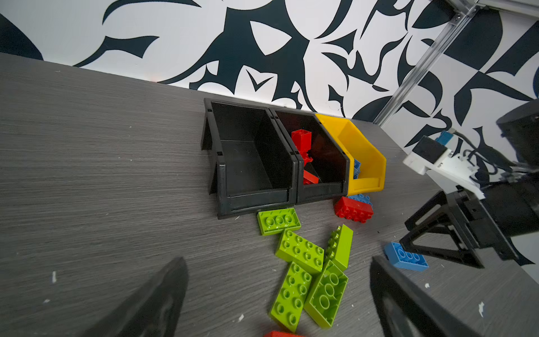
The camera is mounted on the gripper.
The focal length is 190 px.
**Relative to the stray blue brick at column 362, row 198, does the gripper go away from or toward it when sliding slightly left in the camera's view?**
Away from.

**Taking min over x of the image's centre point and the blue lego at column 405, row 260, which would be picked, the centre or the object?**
The centre.

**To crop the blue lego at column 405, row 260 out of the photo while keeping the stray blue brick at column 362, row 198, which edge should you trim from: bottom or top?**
Bottom.

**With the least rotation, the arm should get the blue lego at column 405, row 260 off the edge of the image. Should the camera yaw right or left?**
Left.

